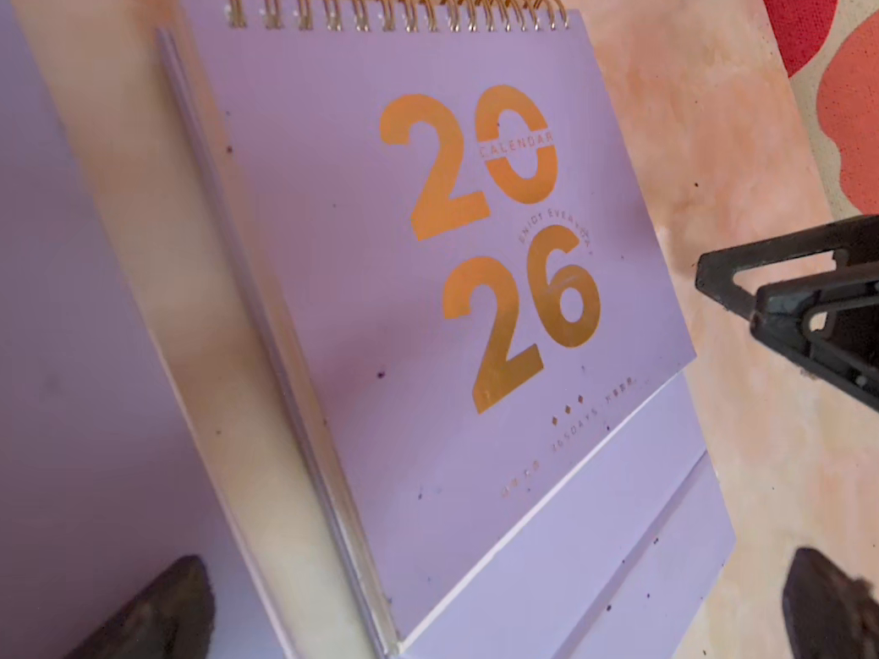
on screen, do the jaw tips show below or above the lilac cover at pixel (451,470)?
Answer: In the camera image, the jaw tips are below the lilac cover at pixel (451,470).
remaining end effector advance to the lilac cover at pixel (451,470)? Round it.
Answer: That'd be 0.04 m.
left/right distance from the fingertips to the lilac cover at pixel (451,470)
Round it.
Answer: That's 0.01 m left.
